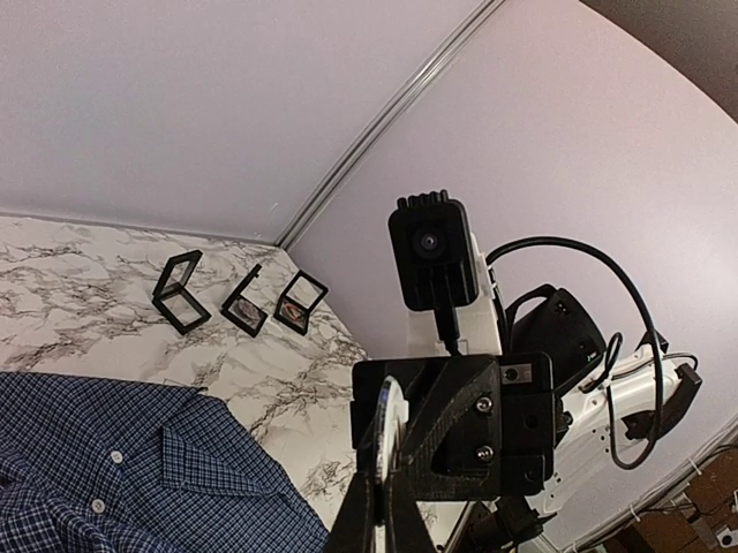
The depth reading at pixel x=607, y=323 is 25.9 in.
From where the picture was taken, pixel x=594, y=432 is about 17.0 in away.
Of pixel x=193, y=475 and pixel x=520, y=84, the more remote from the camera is pixel x=520, y=84.
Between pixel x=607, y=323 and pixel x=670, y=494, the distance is 15.8 in.
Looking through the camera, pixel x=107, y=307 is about 16.6 in away.
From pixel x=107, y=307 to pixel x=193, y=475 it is 9.7 in.
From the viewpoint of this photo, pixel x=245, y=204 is 30.7 in away.
